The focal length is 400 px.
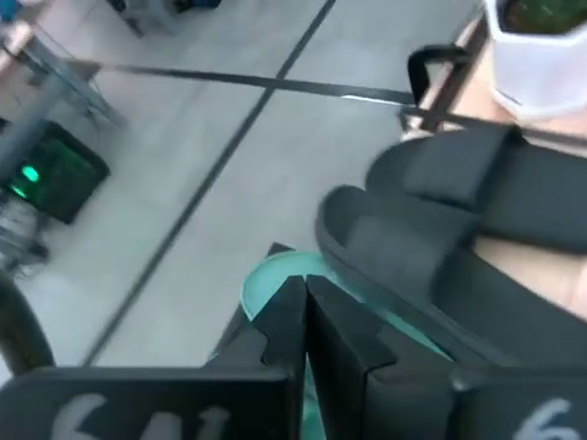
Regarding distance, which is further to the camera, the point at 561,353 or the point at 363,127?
the point at 363,127

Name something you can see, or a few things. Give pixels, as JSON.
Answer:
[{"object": "teal slides", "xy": [280, 282]}]

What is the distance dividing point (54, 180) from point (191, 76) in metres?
1.141

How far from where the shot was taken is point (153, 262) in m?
1.981

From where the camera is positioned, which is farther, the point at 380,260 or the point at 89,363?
the point at 89,363

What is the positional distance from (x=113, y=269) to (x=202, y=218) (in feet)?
1.957

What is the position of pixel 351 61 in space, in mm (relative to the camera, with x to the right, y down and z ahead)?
(296, -818, 2068)

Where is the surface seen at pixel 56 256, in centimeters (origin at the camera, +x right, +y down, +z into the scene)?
(-148.1, 22.5, 238.0)

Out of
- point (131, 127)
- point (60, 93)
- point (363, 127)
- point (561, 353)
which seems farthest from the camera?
point (131, 127)

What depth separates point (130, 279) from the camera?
6.531 ft

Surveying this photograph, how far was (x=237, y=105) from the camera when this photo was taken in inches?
91.61

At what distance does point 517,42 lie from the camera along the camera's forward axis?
0.456 m

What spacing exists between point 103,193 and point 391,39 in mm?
1934

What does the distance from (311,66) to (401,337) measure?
230.3 centimetres

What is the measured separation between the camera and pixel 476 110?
0.597 metres

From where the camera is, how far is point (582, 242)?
0.297 metres

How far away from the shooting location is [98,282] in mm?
2091

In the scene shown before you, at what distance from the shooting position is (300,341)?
6.8 centimetres
